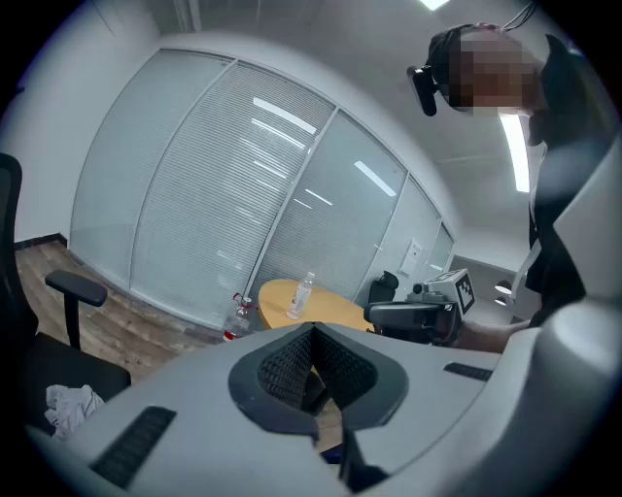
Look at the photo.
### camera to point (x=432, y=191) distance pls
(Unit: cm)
About 168.3 cm

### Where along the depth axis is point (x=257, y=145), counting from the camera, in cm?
About 97.4 cm

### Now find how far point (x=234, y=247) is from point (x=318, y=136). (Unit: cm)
About 119.4 cm

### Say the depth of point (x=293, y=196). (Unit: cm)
About 114.8 cm

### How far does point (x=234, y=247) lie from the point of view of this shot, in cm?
About 109.3 cm

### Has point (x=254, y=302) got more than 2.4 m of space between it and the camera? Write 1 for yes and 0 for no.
0

